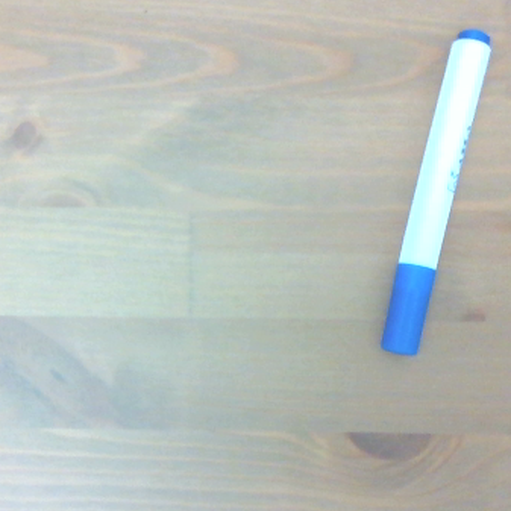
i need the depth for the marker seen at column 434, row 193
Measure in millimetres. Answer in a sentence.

From where the picture was taken, the marker seen at column 434, row 193 is about 367 millimetres away.

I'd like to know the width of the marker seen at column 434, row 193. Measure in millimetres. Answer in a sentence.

Edge to edge, the marker seen at column 434, row 193 spans 15 millimetres.

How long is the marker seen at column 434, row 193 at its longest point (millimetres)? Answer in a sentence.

Lengthwise, the marker seen at column 434, row 193 comes in at around 134 millimetres.

